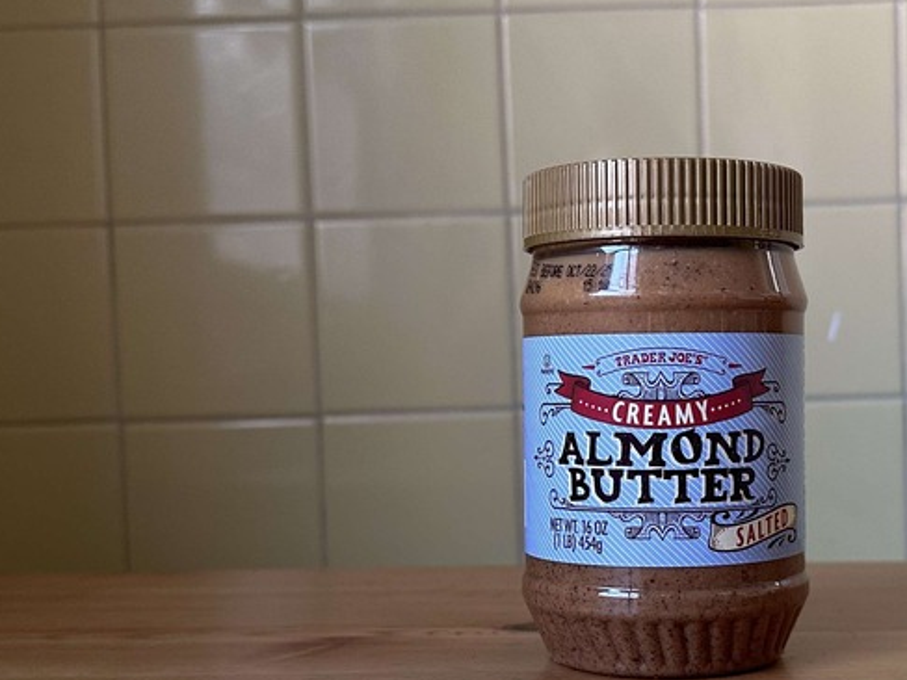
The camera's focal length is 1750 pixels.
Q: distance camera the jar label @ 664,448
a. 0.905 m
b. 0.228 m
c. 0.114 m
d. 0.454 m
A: d. 0.454 m
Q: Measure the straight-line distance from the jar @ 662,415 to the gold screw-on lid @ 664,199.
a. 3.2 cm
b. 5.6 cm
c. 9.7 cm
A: b. 5.6 cm
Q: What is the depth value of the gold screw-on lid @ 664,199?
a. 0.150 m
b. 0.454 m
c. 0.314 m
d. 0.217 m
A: b. 0.454 m
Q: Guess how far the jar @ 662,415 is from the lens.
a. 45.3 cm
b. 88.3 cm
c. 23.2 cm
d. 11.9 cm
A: a. 45.3 cm
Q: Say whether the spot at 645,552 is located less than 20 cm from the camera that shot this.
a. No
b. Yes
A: a. No
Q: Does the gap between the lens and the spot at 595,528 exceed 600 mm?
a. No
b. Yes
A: a. No
